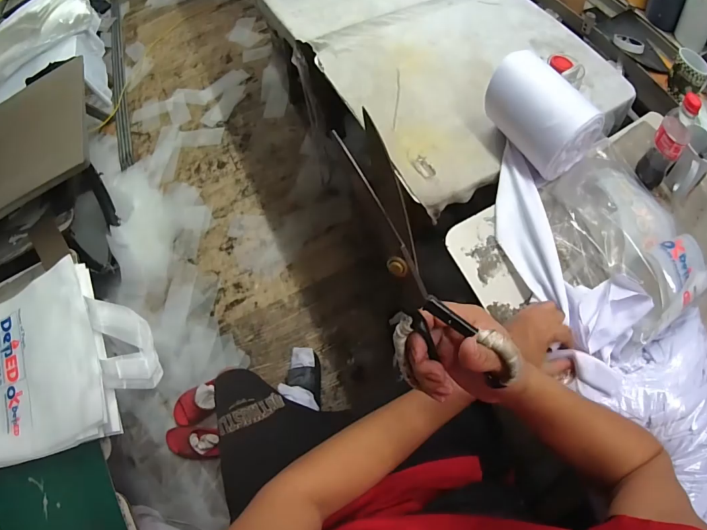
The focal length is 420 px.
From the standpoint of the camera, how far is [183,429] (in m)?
1.205

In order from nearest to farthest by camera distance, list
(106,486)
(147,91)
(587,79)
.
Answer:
(106,486)
(587,79)
(147,91)

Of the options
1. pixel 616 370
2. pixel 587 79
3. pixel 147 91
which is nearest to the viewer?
pixel 616 370

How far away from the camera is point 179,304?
4.627 ft

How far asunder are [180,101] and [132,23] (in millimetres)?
1132

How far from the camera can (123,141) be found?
5.816ft

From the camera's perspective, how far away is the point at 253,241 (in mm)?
1500

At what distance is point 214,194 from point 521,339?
56.04 inches

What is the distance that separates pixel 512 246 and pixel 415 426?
27.4 centimetres

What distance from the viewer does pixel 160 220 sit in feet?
5.127

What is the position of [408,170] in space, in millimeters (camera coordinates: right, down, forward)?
(85, -141, 617)

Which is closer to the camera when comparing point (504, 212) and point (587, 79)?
point (504, 212)

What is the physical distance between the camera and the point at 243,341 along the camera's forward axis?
1.341 meters

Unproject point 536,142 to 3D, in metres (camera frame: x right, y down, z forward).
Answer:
(0.257, -0.159, 0.517)

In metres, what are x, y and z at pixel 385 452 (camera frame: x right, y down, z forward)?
(0.036, 0.191, 0.392)

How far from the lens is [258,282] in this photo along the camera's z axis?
1.441 m

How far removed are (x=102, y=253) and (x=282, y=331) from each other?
2.440 ft

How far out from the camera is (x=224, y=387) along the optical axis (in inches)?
29.58

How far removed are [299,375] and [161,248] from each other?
2.470ft

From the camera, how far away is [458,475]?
0.503 m

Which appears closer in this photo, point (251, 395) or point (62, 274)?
point (62, 274)

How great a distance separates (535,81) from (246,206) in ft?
4.179

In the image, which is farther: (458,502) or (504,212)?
(504,212)
